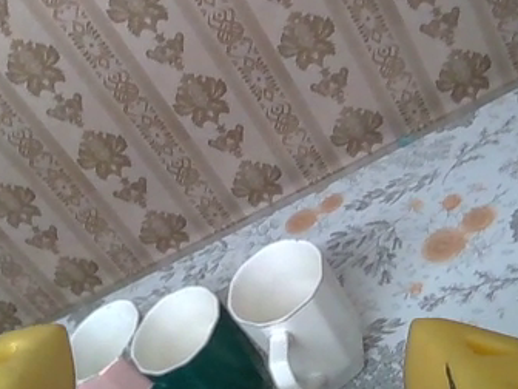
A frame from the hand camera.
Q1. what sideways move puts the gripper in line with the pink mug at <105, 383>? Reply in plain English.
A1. Laterally, the pink mug at <105, 383> lies away from the gripper tips by 10.2 centimeters to the left.

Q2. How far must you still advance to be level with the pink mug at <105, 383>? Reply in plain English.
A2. The forward offset of the pink mug at <105, 383> from the gripper's fingertips along the gripper's pointing direction is 28.5 centimeters.

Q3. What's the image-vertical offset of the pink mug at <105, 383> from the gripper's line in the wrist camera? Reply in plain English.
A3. Relative to where the jaws point in the wrist view, the pink mug at <105, 383> is 33.2 centimeters down.

